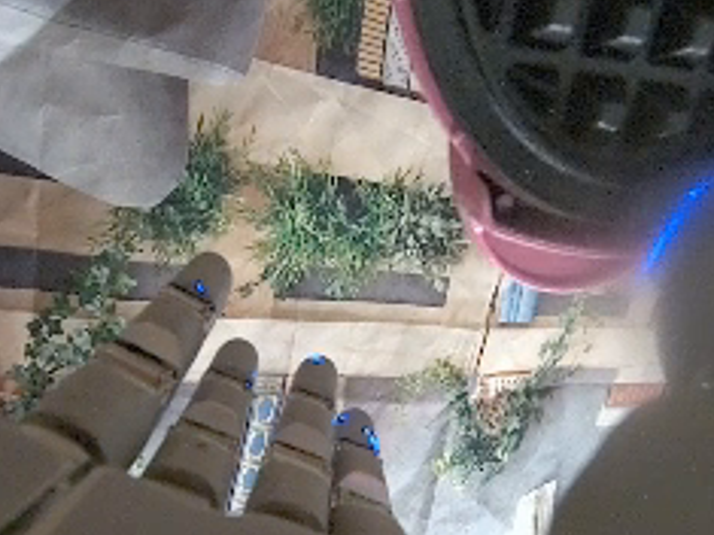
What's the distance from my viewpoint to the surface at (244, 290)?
0.618 metres
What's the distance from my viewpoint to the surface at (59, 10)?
0.508 metres
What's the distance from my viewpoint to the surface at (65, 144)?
0.519 metres
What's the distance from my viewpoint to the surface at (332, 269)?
0.666 metres
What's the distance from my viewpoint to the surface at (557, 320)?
0.876 metres
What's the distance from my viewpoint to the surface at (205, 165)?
0.562 metres
